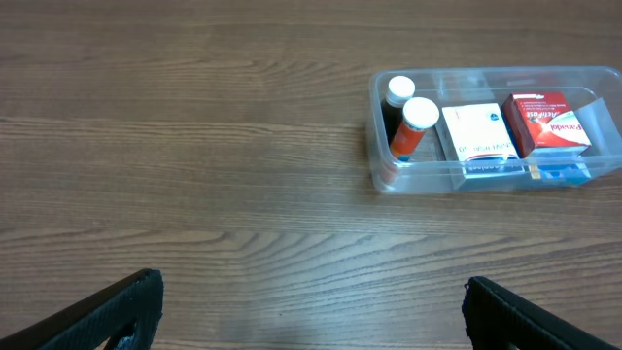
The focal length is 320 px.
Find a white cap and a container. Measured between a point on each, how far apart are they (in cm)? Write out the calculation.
White cap: pixel (400, 92), depth ~ 34.4 cm
Container: pixel (459, 87), depth ~ 40.1 cm
Gap across the image ~ 9.4 cm
Depth gap = 40.1 - 34.4 = 5.7 cm
Distance = sqrt(gap across the image**2 + depth gap**2) = sqrt(9.4**2 + 5.7**2) = 11.0 cm
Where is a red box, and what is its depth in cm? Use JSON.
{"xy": [540, 118], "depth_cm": 39.5}
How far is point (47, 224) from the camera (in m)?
0.383
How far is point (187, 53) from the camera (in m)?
0.510
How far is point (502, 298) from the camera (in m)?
0.077
